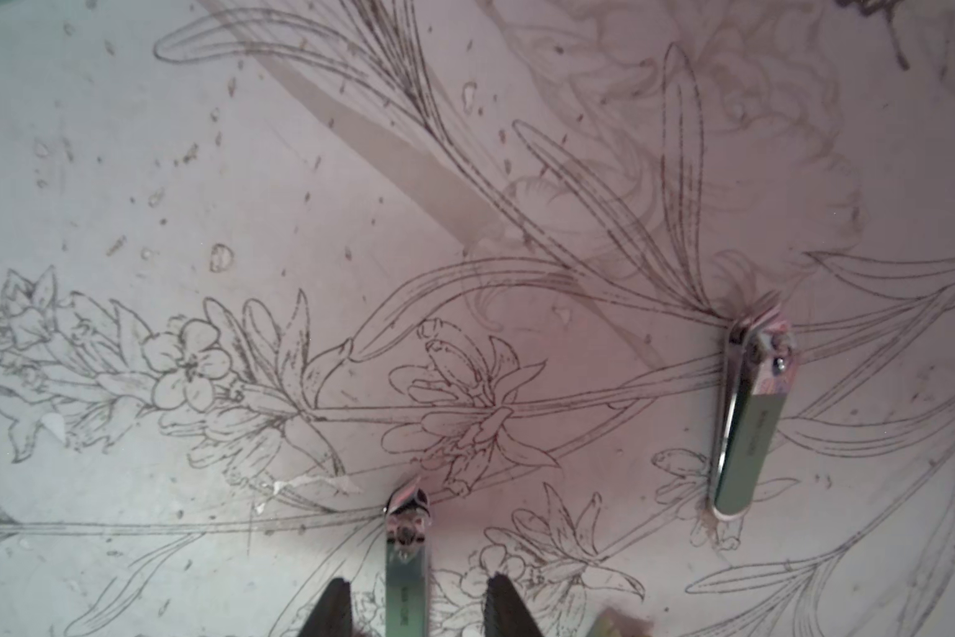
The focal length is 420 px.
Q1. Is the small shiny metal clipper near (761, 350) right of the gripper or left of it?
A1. Right.

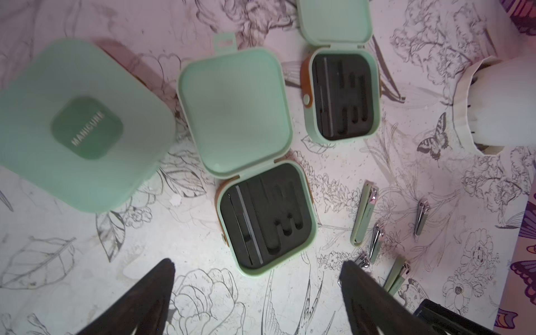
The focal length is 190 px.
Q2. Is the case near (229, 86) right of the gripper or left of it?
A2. Left.

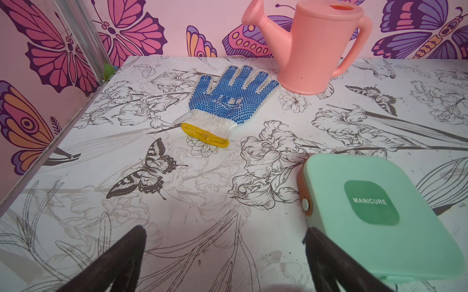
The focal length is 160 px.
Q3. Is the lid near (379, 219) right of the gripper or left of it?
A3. Right.

